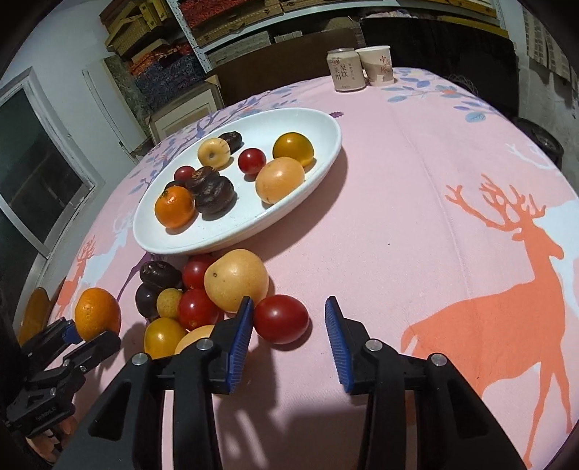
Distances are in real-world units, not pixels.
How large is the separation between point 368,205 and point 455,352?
0.406 ft

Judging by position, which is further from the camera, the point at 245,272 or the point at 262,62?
the point at 262,62

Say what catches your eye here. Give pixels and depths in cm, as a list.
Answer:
- red cherry tomato (281, 318): 10.7 cm
- white oval dish (318, 118): 23.8 cm
- yellow tomato (163, 336): 11.4 cm
- counter (416, 234): 13.7 cm
- drink can (345, 68): 32.6 cm
- pale yellow round fruit (236, 280): 12.1 cm

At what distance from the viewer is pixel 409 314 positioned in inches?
4.23

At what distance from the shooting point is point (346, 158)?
0.713 feet

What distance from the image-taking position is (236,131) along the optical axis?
0.964 feet

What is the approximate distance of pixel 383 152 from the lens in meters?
0.205

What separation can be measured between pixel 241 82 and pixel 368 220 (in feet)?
4.327

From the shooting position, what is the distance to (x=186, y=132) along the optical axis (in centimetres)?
53.9

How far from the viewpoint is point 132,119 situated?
3.844 feet

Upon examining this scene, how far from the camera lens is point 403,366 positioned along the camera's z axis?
0.213ft

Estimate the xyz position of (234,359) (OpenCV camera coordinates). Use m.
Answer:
(-0.021, 0.047, 0.074)

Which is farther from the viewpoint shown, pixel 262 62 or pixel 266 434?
pixel 262 62

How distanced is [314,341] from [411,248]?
0.086 metres

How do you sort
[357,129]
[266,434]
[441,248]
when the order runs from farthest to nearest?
[357,129], [441,248], [266,434]

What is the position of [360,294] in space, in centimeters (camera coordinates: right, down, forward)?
(4.3, 3.6, 12.6)

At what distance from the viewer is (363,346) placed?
0.075m

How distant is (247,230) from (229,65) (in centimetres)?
135.1
